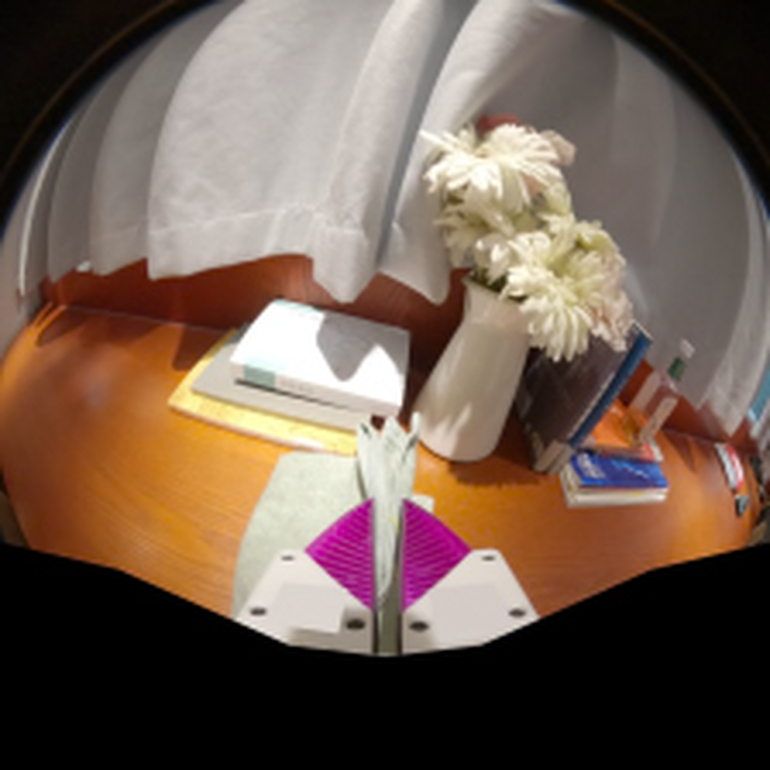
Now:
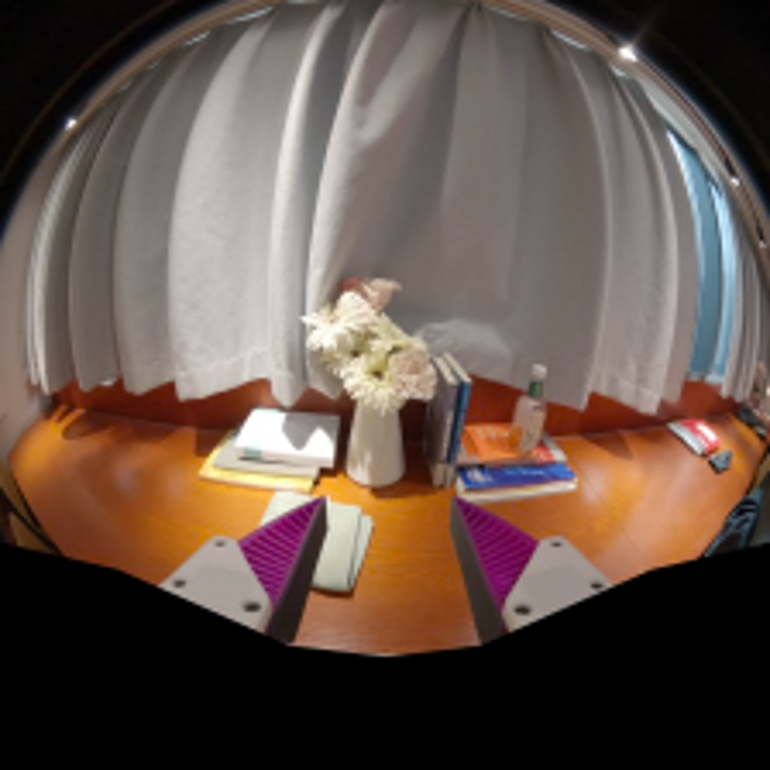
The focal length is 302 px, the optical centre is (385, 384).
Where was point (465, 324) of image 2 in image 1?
hidden
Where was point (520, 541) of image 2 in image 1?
on the gripper
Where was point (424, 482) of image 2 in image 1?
[521, 464]
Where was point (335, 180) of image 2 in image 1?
out of view
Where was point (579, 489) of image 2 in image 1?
[665, 501]
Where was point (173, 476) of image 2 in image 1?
[135, 399]
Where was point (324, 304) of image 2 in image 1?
[467, 127]
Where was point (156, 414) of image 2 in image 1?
[137, 303]
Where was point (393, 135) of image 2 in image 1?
out of view
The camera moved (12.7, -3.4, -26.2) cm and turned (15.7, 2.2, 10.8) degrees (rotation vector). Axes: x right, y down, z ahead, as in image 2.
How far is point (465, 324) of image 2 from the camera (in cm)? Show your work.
Same point in image 1: hidden, so can't triangulate
Depth ~ 66.7 cm
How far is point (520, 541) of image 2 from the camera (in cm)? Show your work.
Same point in image 1: it moves with the camera, so can't triangulate
Depth ~ 10.0 cm
